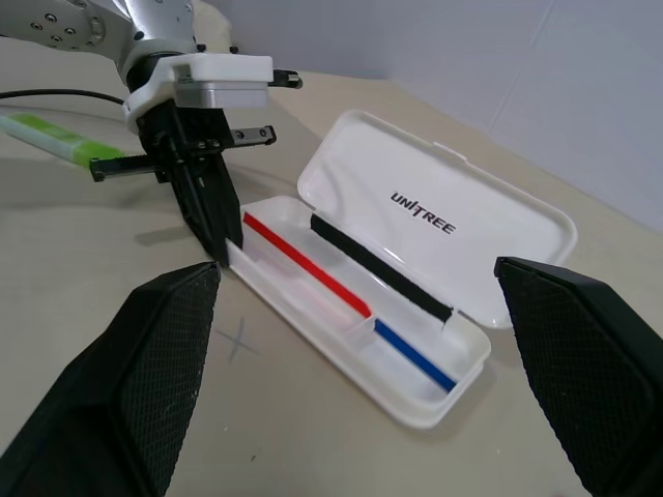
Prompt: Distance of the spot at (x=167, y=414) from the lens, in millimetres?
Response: Maybe 69 millimetres.

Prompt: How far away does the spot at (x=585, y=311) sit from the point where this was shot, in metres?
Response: Somewhere near 0.068 metres.

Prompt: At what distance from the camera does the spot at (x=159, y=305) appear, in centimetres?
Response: About 7.0 centimetres from the camera.

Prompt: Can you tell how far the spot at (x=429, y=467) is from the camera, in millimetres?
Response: Looks like 203 millimetres.

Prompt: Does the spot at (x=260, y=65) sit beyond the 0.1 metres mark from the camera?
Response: yes

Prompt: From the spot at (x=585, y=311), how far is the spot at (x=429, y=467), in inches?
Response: The distance is about 6.6 inches.

